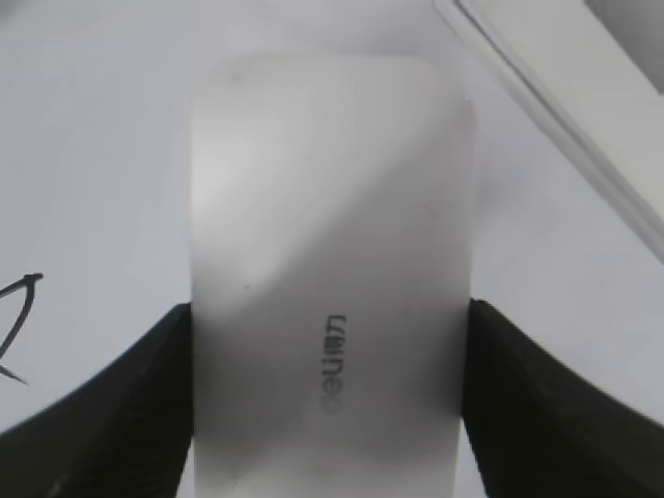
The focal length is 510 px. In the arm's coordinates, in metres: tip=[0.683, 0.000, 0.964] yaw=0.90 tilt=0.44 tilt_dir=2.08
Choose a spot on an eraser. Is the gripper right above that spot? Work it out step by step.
Eraser: at (329, 310)
Going straight down, the gripper lands at: (329, 336)
Offset right in the picture ≈ -0.002 m
Offset up in the picture ≈ 0.010 m
Picture right, in the arm's axes = (cos(yaw), sin(yaw)) = (cos(0.90), sin(0.90)) = (0.622, 0.783)
Picture up, in the arm's axes = (-sin(yaw), cos(yaw)) = (-0.783, 0.622)
Move = offset right × picture right + offset up × picture up = -0.002 × (0.622, 0.783) + 0.010 × (-0.783, 0.622) = (-0.009, 0.005) m
Target = tip + move = (0.683, 0.000) + (-0.009, 0.005) = (0.674, 0.005) m
Distance to move = √((-0.009)² + 0.005²) = 0.010 m
Lined up (within 0.02 m)? 0.010 < 0.02, so yes
